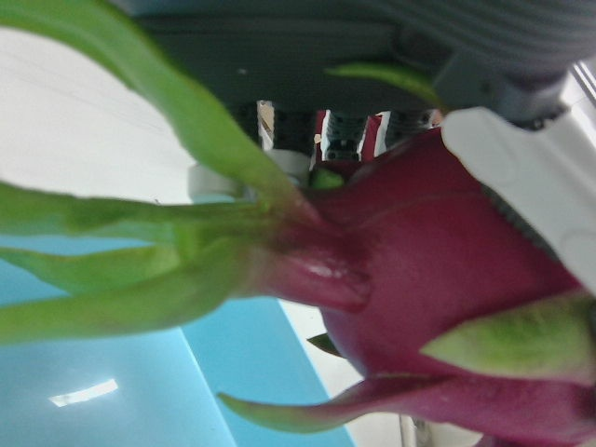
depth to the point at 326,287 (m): 0.094
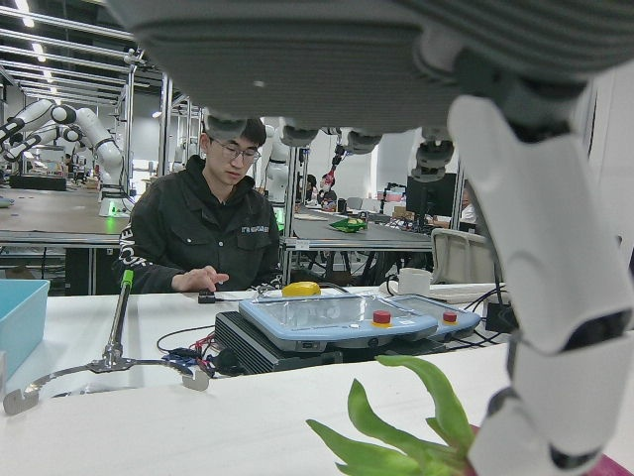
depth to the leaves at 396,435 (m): 0.246
